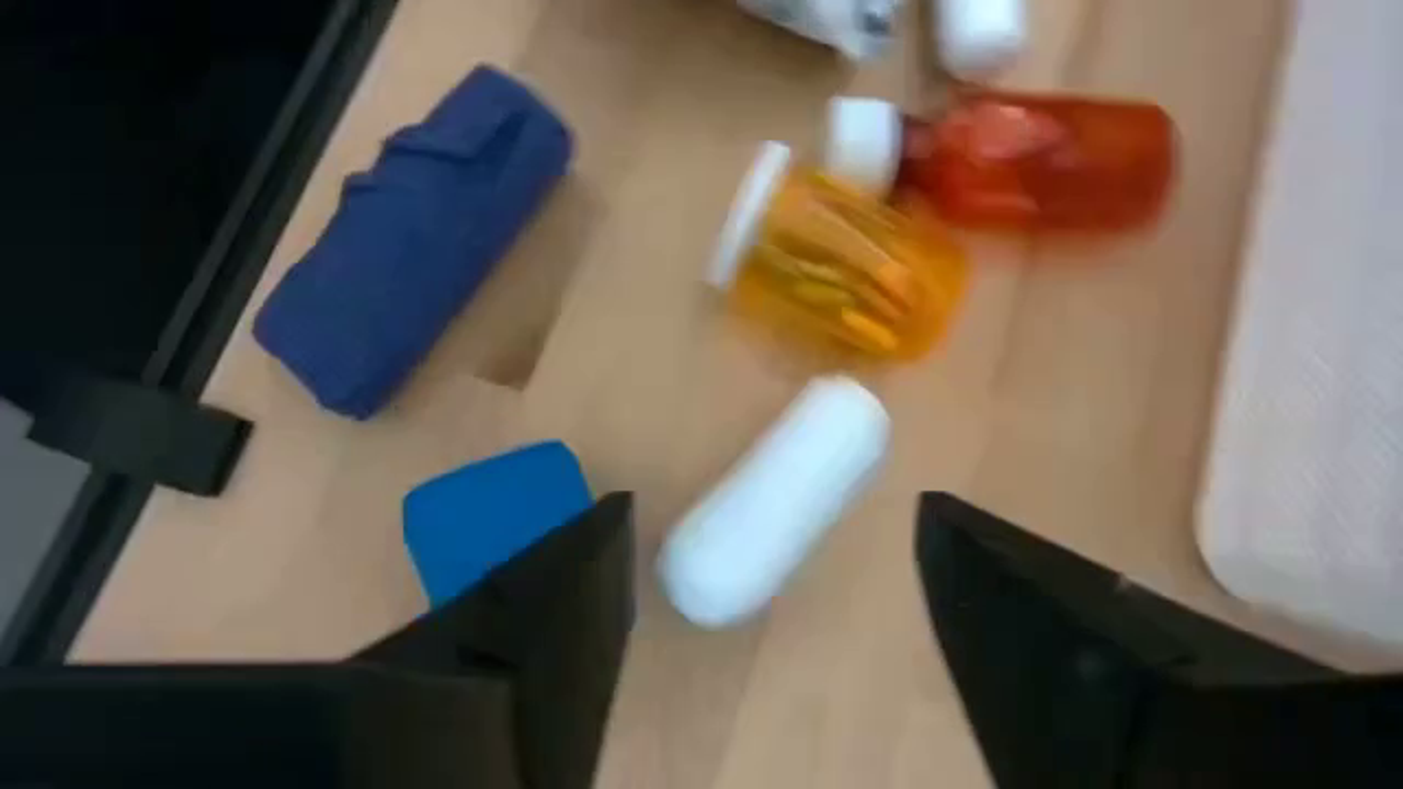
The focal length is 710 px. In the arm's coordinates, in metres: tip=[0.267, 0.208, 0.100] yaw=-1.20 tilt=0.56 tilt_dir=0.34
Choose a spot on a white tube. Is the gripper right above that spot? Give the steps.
White tube: pixel (737, 546)
Going straight down, the gripper lands at: (739, 531)
Error right in the picture ≈ -0.001 m
Error up in the picture ≈ -0.004 m
Picture right, in the arm's axes = (cos(yaw), sin(yaw)) = (cos(-1.20), sin(-1.20)) = (0.362, -0.932)
Picture up, in the arm's axes = (-sin(yaw), cos(yaw)) = (0.932, 0.362)
Move = error right × picture right + error up × picture up = -0.001 × (0.362, -0.932) + (-0.004) × (0.932, 0.362) = (-0.004, -0.001) m
New position = tip + move = (0.267, 0.208) + (-0.004, -0.001) = (0.263, 0.207) m
Length of the move = √((-0.004)² + (-0.001)²) = 0.004 m
Lined up (within 0.02 m)? 0.004 < 0.02, so yes
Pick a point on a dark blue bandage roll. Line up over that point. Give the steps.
Dark blue bandage roll: pixel (435, 211)
Going straight down, the gripper lands at: (739, 531)
Error right in the picture ≈ -0.079 m
Error up in the picture ≈ 0.080 m
Picture right, in the arm's axes = (cos(yaw), sin(yaw)) = (cos(-1.20), sin(-1.20)) = (0.362, -0.932)
Picture up, in the arm's axes = (-sin(yaw), cos(yaw)) = (0.932, 0.362)
Move = error right × picture right + error up × picture up = -0.079 × (0.362, -0.932) + 0.080 × (0.932, 0.362) = (0.046, 0.103) m
New position = tip + move = (0.267, 0.208) + (0.046, 0.103) = (0.313, 0.311) m
Length of the move = √(0.046² + 0.103²) = 0.113 m
Already lined up (within 0.02 m)? 0.113 ≥ 0.02, so no
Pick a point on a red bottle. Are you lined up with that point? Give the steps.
Red bottle: pixel (1024, 163)
Going straight down, the gripper lands at: (739, 531)
Error right in the picture ≈ 0.084 m
Error up in the picture ≈ 0.106 m
Picture right, in the arm's axes = (cos(yaw), sin(yaw)) = (cos(-1.20), sin(-1.20)) = (0.362, -0.932)
Picture up, in the arm's axes = (-sin(yaw), cos(yaw)) = (0.932, 0.362)
Move = error right × picture right + error up × picture up = 0.084 × (0.362, -0.932) + 0.106 × (0.932, 0.362) = (0.129, -0.040) m
New position = tip + move = (0.267, 0.208) + (0.129, -0.040) = (0.396, 0.168) m
Length of the move = √(0.129² + (-0.040)²) = 0.135 m
Lined up (within 0.02 m)? 0.135 ≥ 0.02, so no
